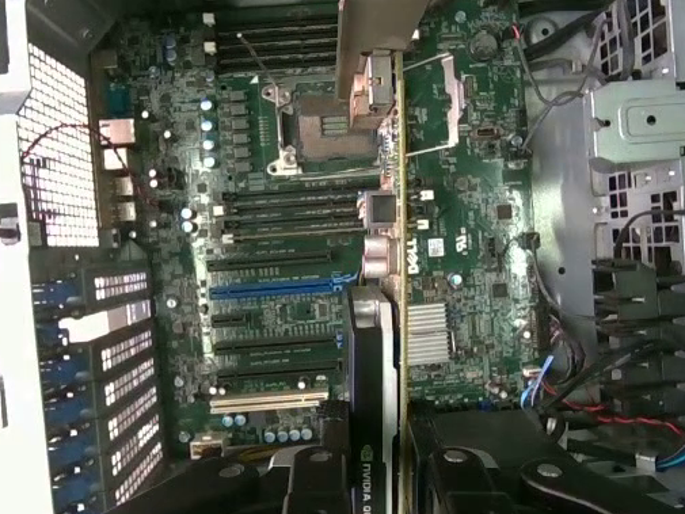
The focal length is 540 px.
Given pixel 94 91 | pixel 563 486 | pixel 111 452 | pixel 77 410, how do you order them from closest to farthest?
pixel 563 486
pixel 77 410
pixel 111 452
pixel 94 91

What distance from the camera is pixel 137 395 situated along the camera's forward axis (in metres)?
0.351

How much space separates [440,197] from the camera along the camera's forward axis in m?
0.398

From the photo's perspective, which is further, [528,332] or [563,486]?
[528,332]

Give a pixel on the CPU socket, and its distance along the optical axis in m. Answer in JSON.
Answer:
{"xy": [315, 128], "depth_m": 0.392}

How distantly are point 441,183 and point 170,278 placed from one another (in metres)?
0.213

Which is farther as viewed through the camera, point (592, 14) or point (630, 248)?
point (592, 14)

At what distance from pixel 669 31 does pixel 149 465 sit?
0.436m

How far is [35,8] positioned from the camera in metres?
0.273

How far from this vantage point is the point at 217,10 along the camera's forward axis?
1.262 feet

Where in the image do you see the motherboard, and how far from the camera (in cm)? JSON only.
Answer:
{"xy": [281, 332], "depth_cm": 39.7}

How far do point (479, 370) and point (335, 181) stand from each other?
0.178 m

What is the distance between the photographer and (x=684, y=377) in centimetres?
32.4

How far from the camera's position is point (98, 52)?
0.361m

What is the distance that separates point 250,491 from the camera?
98 millimetres

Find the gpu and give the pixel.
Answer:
(395, 263)

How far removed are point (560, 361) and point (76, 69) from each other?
1.300 ft

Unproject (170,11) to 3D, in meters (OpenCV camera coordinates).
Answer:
(-0.125, -0.178, 0.386)

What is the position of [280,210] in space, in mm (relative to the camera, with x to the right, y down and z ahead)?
(-46, -34, 394)

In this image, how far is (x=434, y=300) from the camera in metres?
0.399
